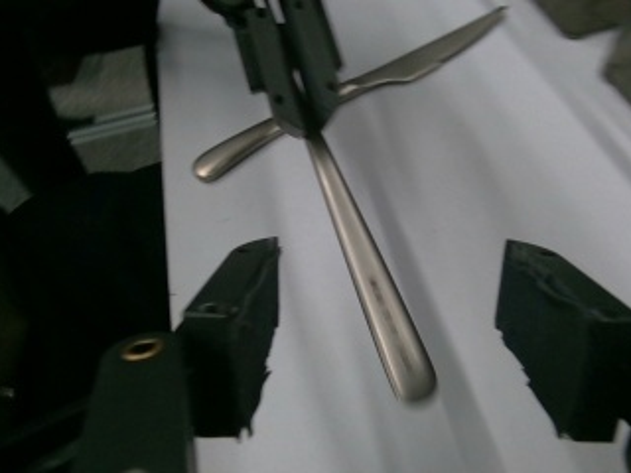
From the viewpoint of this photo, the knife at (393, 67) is 266 millimeters away.
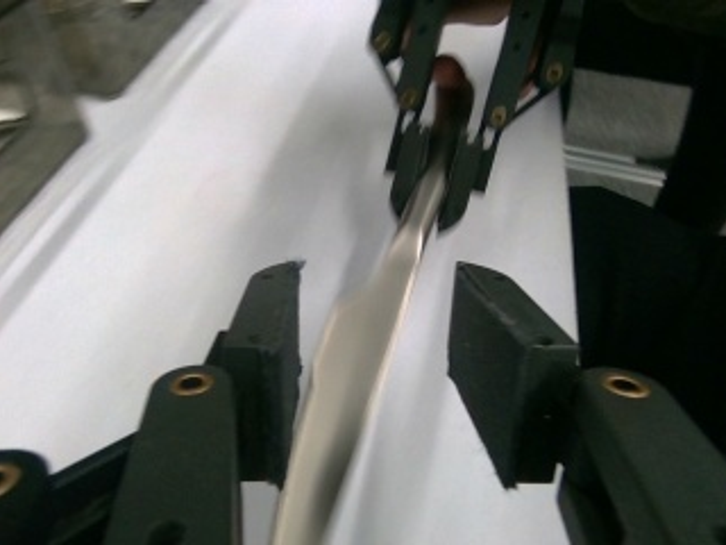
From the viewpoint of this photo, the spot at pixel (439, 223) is 207 millimeters away.
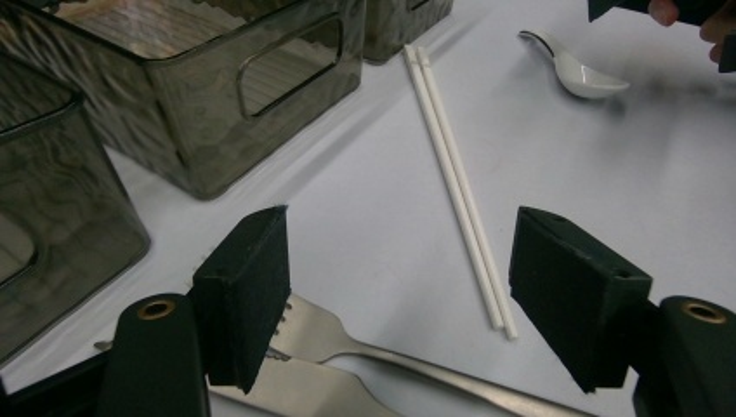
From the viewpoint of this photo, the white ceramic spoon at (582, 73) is 290 millimeters away.
